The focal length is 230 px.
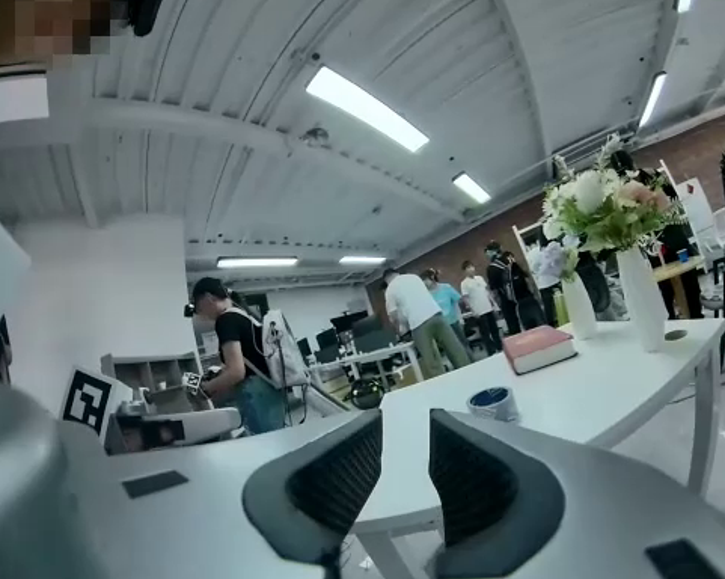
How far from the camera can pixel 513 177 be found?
3239 mm

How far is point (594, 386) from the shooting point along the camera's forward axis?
256 mm

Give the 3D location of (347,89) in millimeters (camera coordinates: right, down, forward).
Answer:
(-147, -1310, 1249)

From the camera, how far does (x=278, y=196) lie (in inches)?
106.95

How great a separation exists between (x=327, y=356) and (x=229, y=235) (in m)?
2.37

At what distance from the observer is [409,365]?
2445 millimetres

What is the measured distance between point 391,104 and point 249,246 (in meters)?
2.84

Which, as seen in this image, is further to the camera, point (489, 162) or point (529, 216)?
point (529, 216)

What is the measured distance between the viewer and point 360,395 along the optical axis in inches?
104.47

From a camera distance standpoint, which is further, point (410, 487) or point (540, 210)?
point (540, 210)

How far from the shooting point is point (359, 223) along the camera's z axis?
13.043 feet

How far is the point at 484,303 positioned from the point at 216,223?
386.6 centimetres

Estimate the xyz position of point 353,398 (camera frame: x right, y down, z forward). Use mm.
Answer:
(-143, 1372, 2716)

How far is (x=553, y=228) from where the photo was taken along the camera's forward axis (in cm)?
34.1

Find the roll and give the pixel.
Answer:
[490,401]

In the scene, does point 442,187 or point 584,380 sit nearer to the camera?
point 584,380

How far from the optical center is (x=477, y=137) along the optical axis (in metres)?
2.39

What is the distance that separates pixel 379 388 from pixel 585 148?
502.3 centimetres
